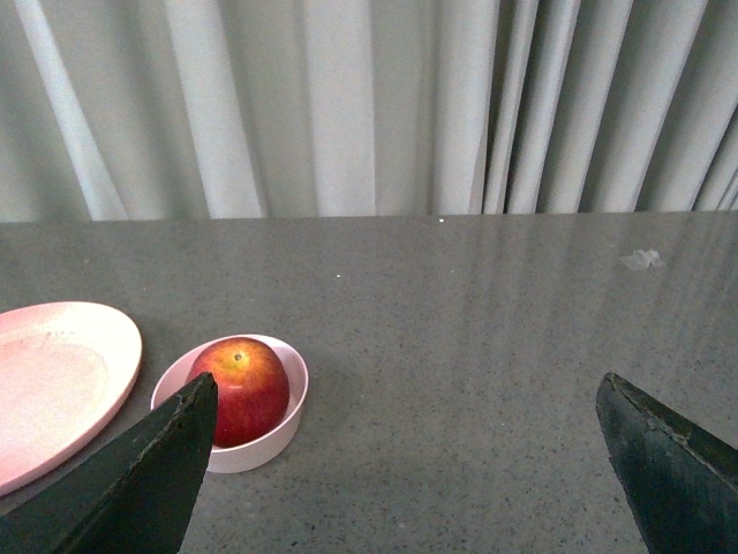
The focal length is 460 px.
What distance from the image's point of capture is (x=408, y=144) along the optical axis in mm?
669

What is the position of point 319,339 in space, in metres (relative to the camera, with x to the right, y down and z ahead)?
(-0.050, 0.058, 0.468)

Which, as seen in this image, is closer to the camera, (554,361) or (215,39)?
(554,361)

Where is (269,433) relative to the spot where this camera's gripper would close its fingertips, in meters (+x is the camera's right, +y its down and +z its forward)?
(-0.079, 0.085, 0.227)

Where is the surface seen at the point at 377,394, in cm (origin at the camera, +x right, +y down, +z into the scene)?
(0.7, 9.8, 40.5)

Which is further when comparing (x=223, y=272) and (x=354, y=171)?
(x=354, y=171)

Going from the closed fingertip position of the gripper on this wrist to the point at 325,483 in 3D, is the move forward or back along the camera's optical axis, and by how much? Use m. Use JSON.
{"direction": "forward", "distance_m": 0.233}

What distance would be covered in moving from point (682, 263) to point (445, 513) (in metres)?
0.488

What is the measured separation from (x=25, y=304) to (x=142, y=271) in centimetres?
12.8

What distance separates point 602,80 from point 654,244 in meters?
0.236

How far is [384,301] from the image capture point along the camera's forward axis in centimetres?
52.3

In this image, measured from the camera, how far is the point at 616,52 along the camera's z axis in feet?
1.850

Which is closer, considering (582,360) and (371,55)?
(582,360)

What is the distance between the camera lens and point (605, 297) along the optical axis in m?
0.531

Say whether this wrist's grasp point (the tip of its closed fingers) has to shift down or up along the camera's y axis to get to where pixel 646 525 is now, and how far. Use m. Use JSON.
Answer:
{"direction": "down", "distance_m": 0.023}

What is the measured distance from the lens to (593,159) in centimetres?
68.4

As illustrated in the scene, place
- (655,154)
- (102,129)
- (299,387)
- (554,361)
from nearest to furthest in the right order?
(299,387)
(554,361)
(102,129)
(655,154)

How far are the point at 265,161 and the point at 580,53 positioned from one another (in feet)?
1.497

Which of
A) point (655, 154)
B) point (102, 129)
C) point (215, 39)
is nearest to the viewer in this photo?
point (215, 39)

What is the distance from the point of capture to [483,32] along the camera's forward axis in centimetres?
55.2

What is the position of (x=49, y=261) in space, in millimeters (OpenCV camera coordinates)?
(-427, -28, 606)

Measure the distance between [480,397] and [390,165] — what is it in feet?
1.304

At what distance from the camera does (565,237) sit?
26.02 inches

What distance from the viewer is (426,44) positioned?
23.38 inches

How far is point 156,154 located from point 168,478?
71.1 centimetres

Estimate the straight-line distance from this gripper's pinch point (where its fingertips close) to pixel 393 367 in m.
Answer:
0.338

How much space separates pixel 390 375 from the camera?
1.393 ft
